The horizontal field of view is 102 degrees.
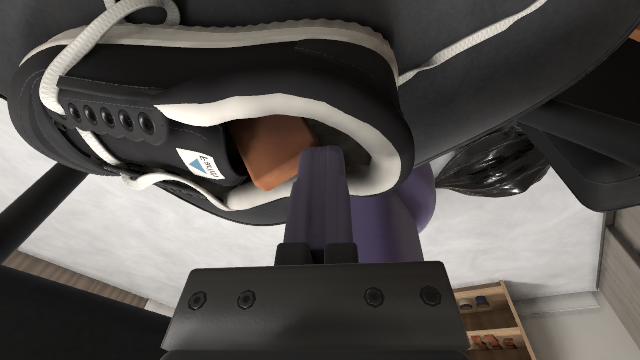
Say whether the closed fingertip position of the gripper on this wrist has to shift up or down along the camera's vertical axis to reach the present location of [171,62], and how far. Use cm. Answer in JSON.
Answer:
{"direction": "up", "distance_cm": 5.0}

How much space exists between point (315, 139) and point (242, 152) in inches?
1.56

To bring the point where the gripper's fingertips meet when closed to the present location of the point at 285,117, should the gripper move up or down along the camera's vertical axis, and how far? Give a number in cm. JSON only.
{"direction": "up", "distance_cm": 2.3}

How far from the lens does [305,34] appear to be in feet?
0.455

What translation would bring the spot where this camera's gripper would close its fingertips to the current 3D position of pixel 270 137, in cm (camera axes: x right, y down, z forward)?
(-2.7, -1.2, 0.6)

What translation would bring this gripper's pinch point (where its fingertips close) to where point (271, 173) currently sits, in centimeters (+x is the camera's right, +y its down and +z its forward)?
(-2.6, 0.7, 0.1)

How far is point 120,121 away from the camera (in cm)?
12.4

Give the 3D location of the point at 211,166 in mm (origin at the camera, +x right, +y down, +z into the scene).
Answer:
(-54, -7, 129)

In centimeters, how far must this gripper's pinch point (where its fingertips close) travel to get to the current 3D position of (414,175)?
55.3

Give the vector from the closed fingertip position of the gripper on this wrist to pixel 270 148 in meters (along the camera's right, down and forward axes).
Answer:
(-0.027, -0.006, 0.004)

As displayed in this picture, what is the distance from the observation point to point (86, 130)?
0.464ft

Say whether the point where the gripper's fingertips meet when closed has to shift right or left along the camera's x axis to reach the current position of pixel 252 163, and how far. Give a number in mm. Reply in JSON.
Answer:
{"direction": "left", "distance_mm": 36}

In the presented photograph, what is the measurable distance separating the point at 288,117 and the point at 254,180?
0.123 ft

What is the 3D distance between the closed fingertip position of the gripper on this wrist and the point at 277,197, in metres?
0.040

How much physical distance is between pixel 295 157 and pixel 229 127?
0.145 feet

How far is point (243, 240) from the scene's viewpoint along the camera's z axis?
126.5 centimetres

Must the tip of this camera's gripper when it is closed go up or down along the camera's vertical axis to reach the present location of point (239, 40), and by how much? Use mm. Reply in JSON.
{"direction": "up", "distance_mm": 66}

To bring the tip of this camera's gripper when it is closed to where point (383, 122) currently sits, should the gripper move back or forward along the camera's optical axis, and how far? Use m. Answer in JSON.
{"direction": "back", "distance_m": 0.030}

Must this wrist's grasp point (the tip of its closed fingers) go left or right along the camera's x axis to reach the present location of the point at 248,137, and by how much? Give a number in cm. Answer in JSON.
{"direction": "left", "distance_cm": 3.9}

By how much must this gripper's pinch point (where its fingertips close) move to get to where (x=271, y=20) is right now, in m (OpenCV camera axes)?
(-0.032, -0.091, 0.036)
